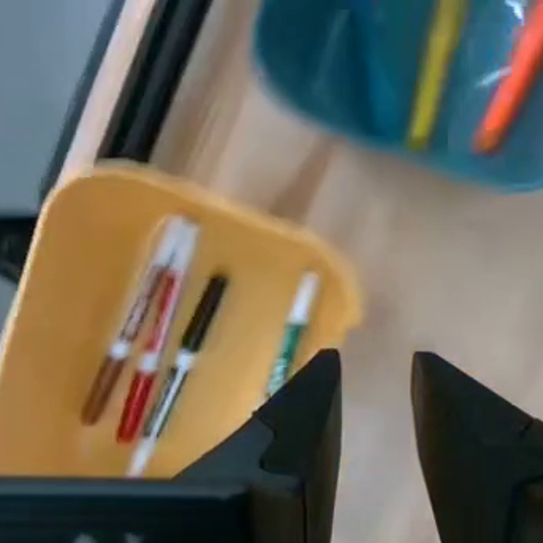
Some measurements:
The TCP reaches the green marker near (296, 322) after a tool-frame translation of 34 millimeters to the left, 61 millimeters down and 169 millimeters forward.
